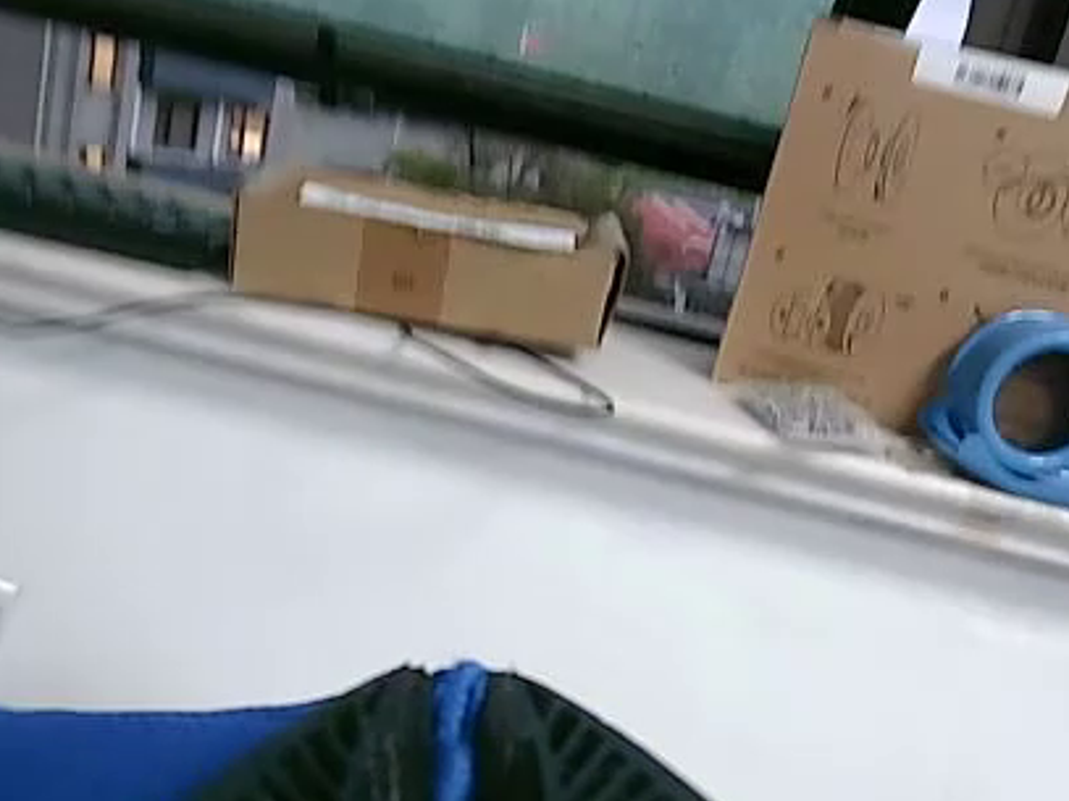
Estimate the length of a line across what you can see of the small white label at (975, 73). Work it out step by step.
True span: about 7.5 cm
Edges: (917, 59), (1067, 97)
Span in the image = sqrt((1067 - 917)^2 + (97 - 59)^2) = 155 px
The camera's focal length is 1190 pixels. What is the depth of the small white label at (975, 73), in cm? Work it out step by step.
Distance from the camera = focal length * true span / span in the image = 1190 * 7.5 / 155 = 57.6 cm
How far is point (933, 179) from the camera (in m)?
0.602
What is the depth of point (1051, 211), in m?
0.599
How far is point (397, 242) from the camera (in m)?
0.577
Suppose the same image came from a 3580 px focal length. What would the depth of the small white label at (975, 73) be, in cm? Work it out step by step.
Distance from the camera = focal length * true span / span in the image = 3580 * 7.5 / 155 = 173.2 cm
